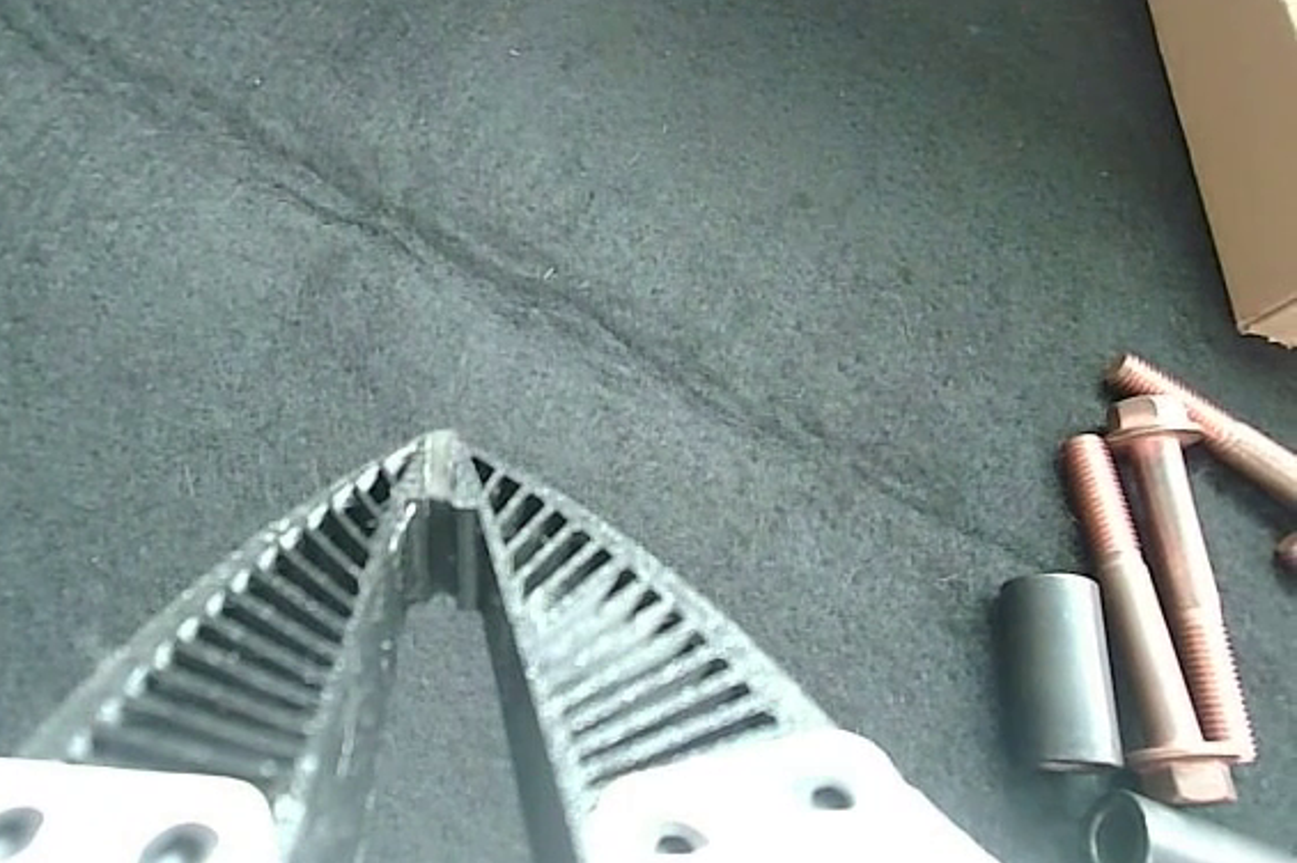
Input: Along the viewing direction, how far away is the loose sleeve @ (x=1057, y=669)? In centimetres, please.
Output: ~19.0 centimetres
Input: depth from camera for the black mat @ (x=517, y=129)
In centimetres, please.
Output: ~22.4 centimetres
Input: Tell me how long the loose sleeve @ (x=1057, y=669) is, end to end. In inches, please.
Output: ~1.4 inches
